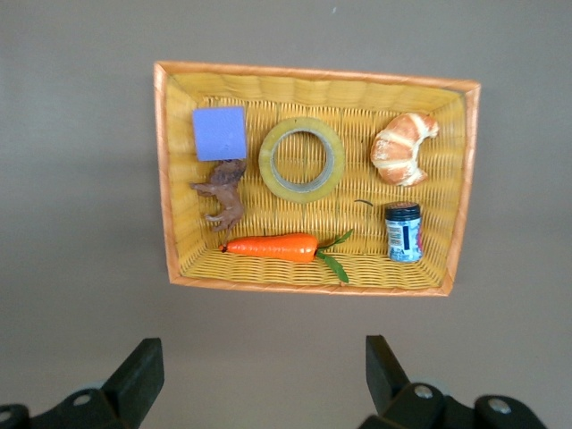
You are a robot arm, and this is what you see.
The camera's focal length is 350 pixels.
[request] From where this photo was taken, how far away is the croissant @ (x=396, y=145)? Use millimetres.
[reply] 443 mm
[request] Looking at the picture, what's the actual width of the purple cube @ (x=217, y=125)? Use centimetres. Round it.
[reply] 6 cm
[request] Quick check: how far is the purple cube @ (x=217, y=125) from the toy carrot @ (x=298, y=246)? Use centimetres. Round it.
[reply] 20 cm
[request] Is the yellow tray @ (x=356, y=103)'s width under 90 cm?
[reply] yes
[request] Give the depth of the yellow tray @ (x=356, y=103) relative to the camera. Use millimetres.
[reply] 463 mm
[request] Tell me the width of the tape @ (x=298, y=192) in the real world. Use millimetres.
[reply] 109 mm
